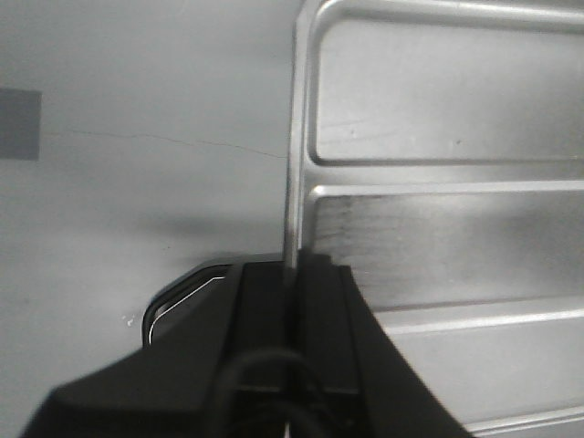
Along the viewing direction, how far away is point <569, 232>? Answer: ~6.7in
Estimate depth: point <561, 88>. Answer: ~6.3in
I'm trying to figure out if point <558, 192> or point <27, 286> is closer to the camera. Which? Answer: point <558, 192>
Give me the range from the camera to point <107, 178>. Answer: ~36.0in
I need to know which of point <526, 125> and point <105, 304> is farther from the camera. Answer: point <105, 304>
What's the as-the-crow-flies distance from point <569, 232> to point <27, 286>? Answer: ~38.3in
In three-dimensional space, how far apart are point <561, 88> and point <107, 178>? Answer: ~34.7in
